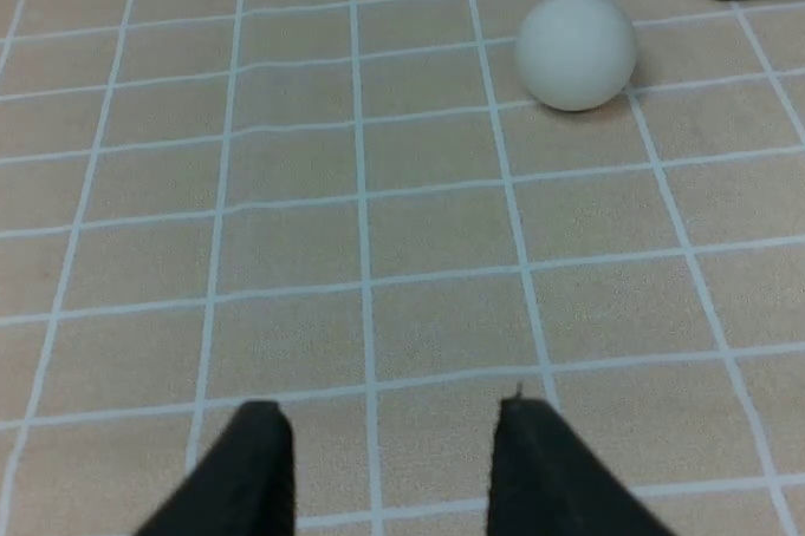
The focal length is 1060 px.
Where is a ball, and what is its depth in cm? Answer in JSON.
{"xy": [578, 46], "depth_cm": 34.9}
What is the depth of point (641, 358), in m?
0.293
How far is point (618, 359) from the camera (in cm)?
29.4
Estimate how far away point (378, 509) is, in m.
0.268
